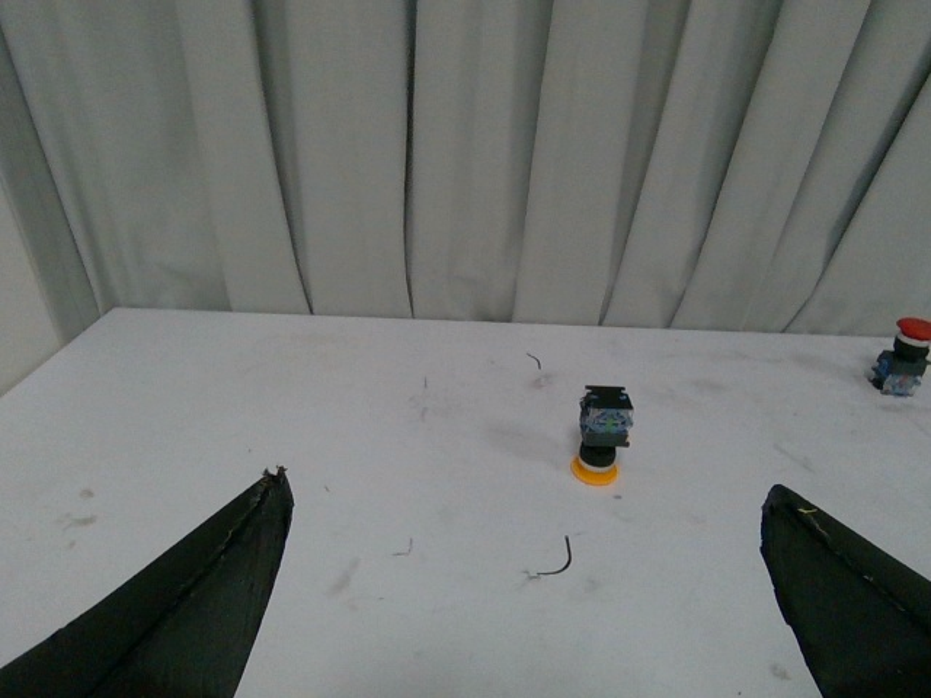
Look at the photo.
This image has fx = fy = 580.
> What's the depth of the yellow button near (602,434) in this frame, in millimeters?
447 millimetres.
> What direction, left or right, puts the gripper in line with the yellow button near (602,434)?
Right.
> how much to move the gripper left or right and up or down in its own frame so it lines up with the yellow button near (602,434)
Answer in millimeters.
97 millimetres right; 205 millimetres down.
